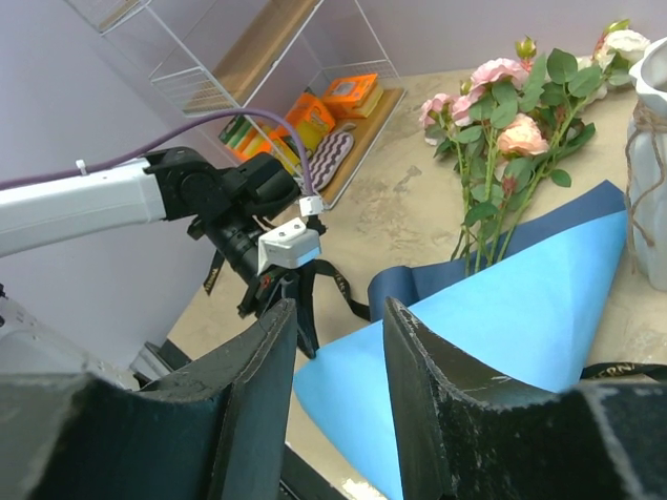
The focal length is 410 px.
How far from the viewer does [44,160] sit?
65.5cm

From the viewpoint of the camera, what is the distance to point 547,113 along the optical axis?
0.543 metres

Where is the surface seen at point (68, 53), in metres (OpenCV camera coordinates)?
(-0.409, -0.305, 0.645)

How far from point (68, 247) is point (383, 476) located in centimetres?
62.9

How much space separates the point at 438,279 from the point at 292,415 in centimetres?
26.7

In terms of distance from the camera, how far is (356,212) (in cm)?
71.1

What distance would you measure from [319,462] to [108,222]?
0.360m

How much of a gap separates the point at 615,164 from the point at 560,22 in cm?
24.8

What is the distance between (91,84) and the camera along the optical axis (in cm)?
67.4

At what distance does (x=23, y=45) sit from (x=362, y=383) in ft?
2.214

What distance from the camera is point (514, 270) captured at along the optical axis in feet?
1.331

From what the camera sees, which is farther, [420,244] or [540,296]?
[420,244]

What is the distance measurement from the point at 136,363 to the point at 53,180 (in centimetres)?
53.5

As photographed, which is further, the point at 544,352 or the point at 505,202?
the point at 505,202

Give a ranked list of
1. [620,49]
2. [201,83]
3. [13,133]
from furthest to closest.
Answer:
1. [201,83]
2. [13,133]
3. [620,49]

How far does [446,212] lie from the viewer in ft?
1.968

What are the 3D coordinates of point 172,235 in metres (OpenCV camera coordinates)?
(-0.314, -0.028, 0.813)

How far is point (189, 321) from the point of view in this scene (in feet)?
2.662

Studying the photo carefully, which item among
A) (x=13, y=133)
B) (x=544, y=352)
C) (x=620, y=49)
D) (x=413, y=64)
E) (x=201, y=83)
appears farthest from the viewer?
(x=413, y=64)

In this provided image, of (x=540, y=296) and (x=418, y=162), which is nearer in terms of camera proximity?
(x=540, y=296)

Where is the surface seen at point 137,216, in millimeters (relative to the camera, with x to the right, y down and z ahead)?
(-192, -32, 406)

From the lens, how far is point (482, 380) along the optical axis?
7.4 cm

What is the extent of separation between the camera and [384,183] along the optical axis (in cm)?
71.0
